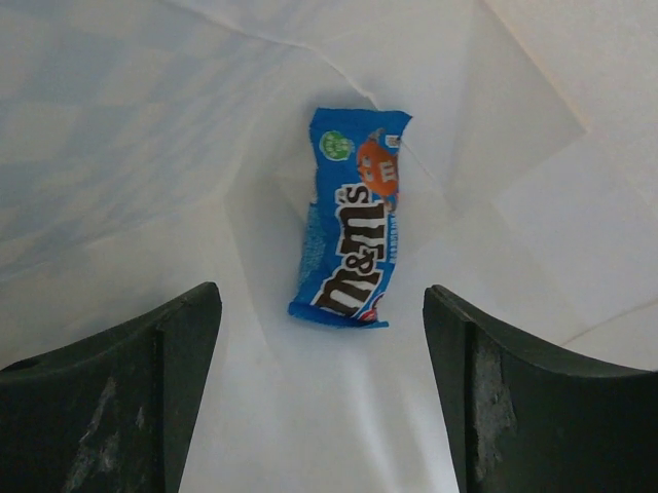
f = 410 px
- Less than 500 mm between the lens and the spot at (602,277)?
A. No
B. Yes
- B
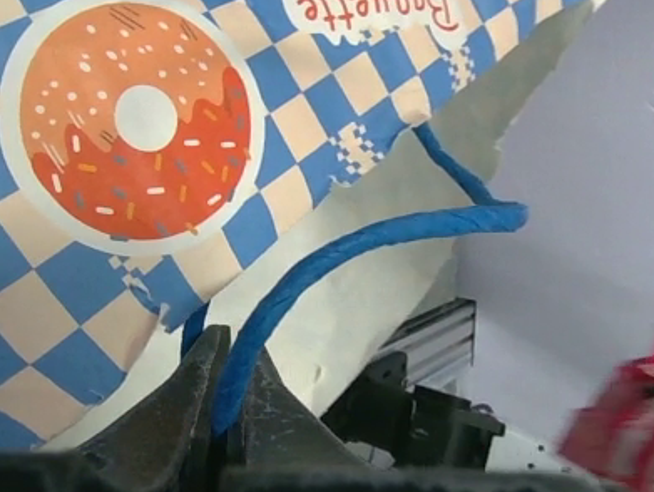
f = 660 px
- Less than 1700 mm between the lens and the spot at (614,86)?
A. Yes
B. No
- A
